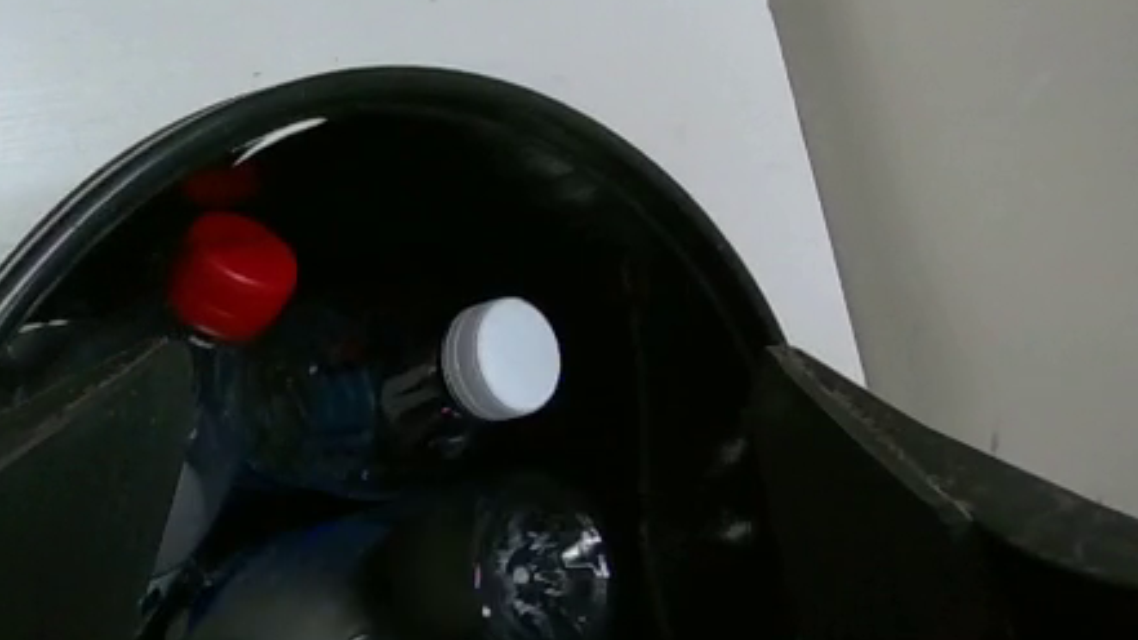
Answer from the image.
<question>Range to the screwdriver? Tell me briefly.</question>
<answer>I can't see the screwdriver here.</answer>
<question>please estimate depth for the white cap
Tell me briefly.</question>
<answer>Close to 26.5cm.</answer>
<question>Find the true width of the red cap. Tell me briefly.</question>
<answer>Approximately 3.1cm.</answer>
